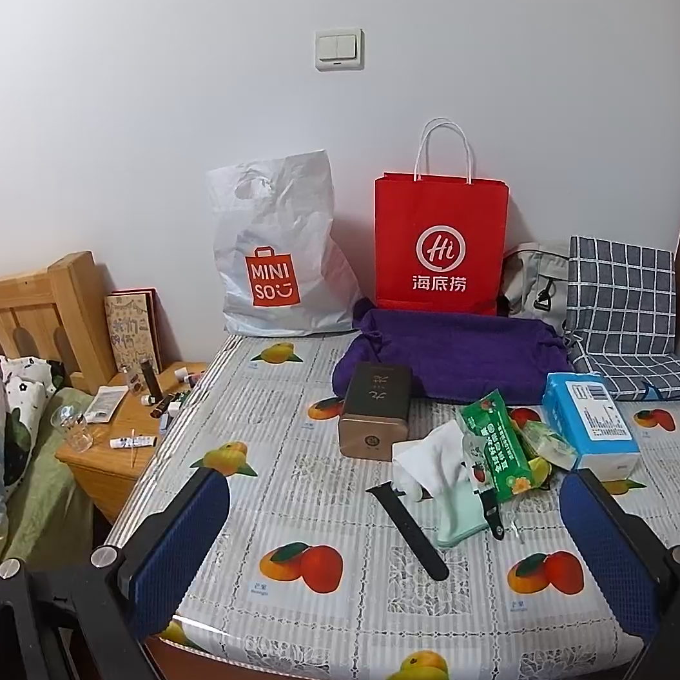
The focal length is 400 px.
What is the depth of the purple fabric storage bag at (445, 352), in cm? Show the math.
Real size ≈ 35.7 cm
Opposite edges: (349, 347), (566, 360)
Size in the image = √((566 − 349)² + (360 − 347)²) = 217 px
Depth = focal length × real size / size in the image = 400 × 35.7 / 217 = 65.8 cm
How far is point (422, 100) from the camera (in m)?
0.633
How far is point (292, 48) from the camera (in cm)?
56.8
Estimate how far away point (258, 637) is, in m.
0.278
